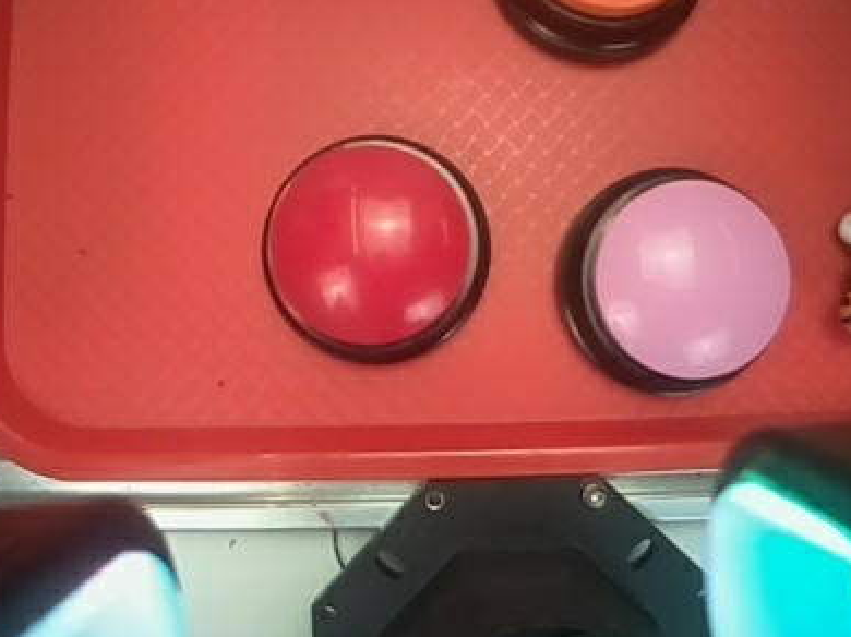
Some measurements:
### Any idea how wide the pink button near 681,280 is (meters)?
0.075 m.

